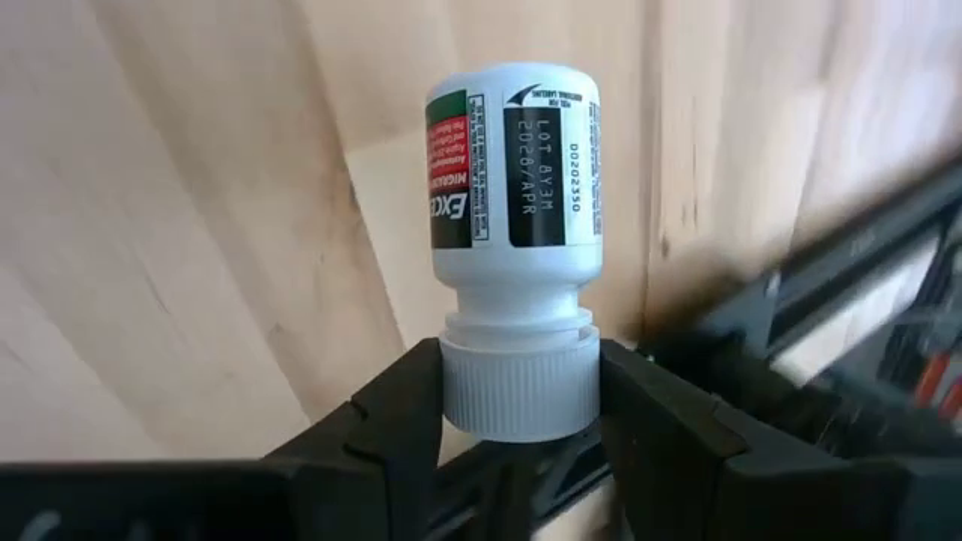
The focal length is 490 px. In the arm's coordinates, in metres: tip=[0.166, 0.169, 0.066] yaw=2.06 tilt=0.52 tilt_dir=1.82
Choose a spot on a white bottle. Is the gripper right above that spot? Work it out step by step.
White bottle: pixel (516, 172)
Going straight down, the gripper lands at: (528, 356)
Offset right in the picture: about -0.007 m
Offset up in the picture: about 0.044 m
Picture right, in the arm's axes = (cos(yaw), sin(yaw)) = (cos(2.06), sin(2.06)) = (-0.470, 0.883)
Picture up, in the arm's axes = (-sin(yaw), cos(yaw)) = (-0.883, -0.470)
Move = offset right * picture right + offset up * picture up = -0.007 * (-0.470, 0.883) + 0.044 * (-0.883, -0.470) = (-0.036, -0.027) m
New position = tip + move = (0.166, 0.169) + (-0.036, -0.027) = (0.130, 0.142) m
Distance to move = sqrt((-0.036)^2 + (-0.027)^2) = 0.045 m
Lined up (within 0.02 m)? 0.045 >= 0.02, so no
